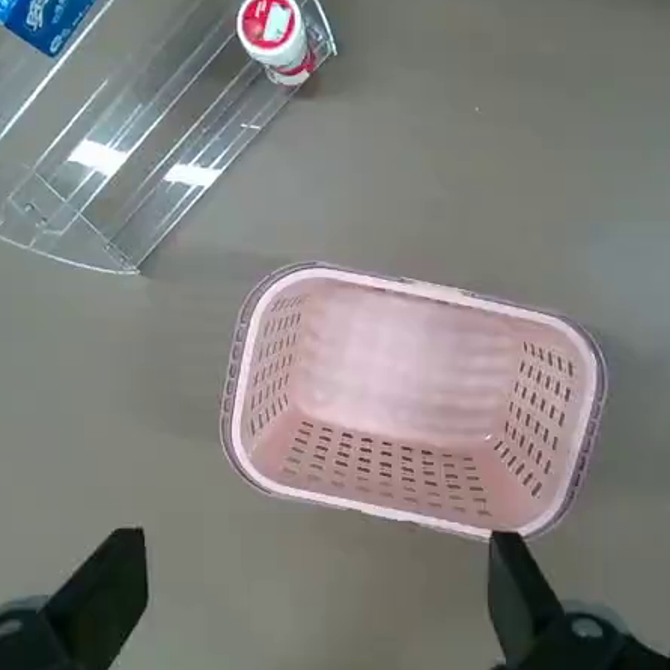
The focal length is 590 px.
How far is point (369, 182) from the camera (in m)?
0.617
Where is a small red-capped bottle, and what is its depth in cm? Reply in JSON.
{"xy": [271, 29], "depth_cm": 48.3}
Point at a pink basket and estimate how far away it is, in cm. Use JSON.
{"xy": [380, 462], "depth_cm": 58.7}
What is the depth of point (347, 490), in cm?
51.4
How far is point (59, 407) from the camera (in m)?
0.670
